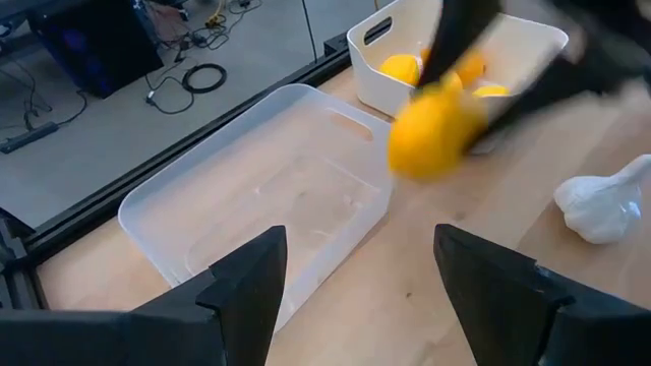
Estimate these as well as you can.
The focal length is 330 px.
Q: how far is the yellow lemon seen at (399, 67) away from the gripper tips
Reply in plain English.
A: Distance from the fingertips to the yellow lemon seen at (399, 67): 305 millimetres.
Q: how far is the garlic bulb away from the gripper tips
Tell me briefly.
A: Distance from the fingertips to the garlic bulb: 245 millimetres.
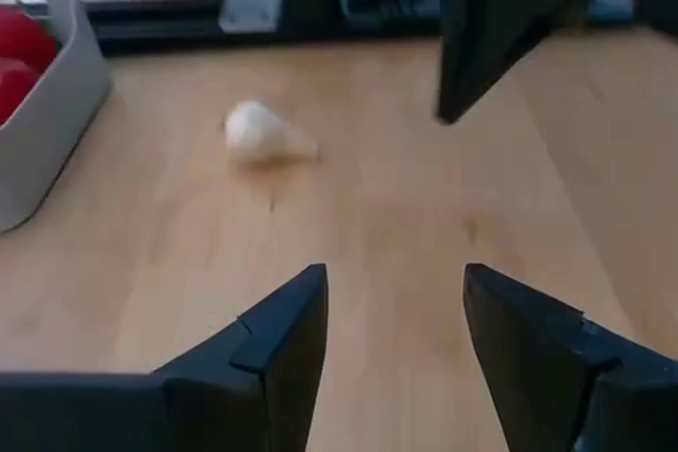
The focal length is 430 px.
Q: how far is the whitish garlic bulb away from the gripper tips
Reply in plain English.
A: Distance from the fingertips to the whitish garlic bulb: 212 millimetres.
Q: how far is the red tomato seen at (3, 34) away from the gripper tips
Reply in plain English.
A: Distance from the fingertips to the red tomato seen at (3, 34): 358 millimetres.
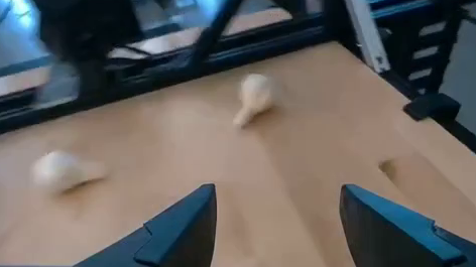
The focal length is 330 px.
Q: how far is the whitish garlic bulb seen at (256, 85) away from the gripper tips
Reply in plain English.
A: Distance from the fingertips to the whitish garlic bulb seen at (256, 85): 280 millimetres.
